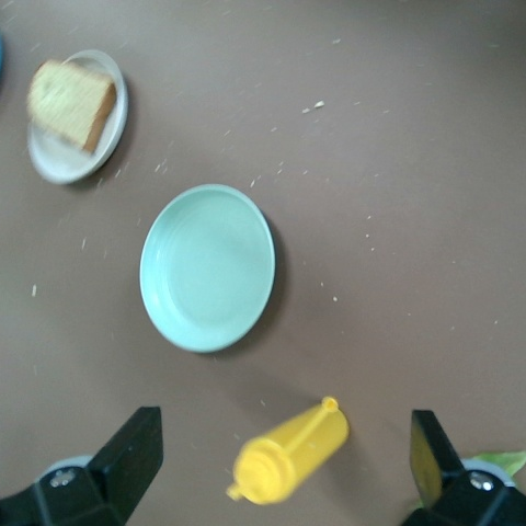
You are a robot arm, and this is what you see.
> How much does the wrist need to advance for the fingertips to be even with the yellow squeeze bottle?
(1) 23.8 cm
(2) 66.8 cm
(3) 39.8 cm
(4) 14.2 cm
4
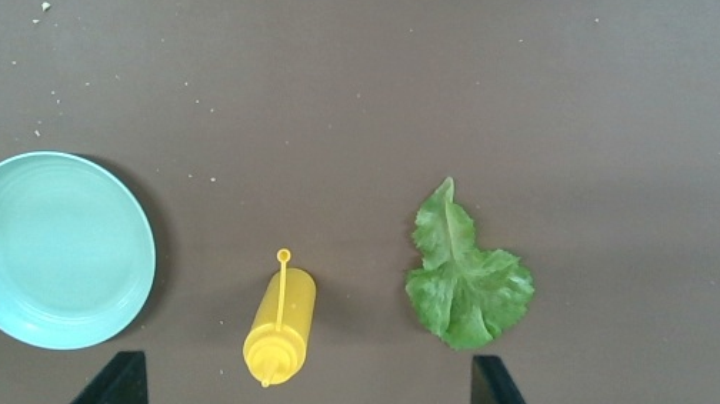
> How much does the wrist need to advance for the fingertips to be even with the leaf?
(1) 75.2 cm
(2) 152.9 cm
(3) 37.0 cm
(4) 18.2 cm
3
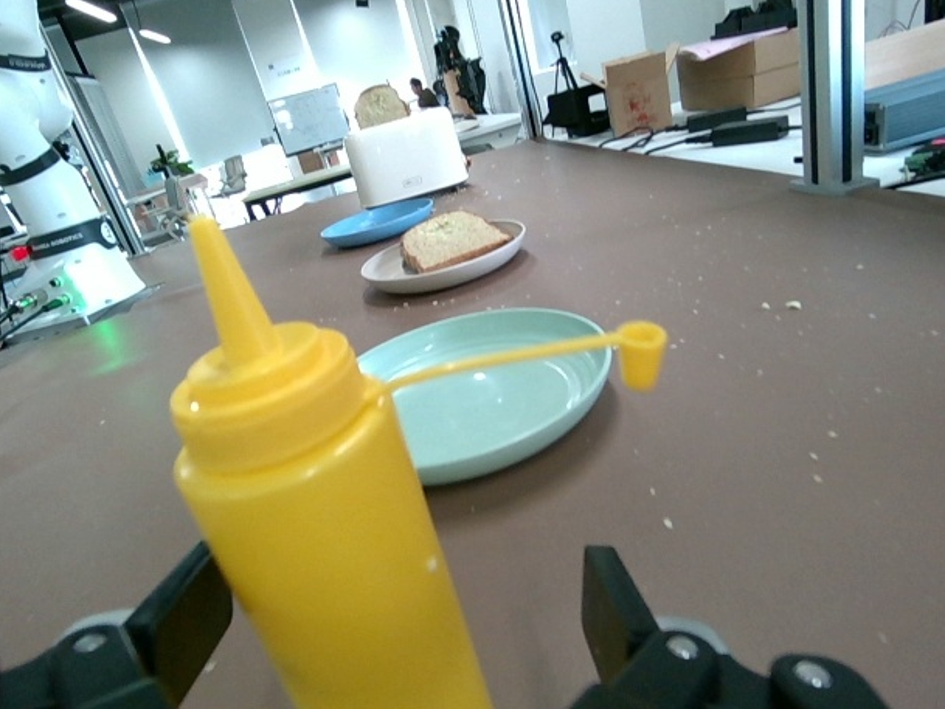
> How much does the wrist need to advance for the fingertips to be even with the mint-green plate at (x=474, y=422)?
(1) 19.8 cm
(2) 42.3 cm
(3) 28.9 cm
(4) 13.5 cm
1
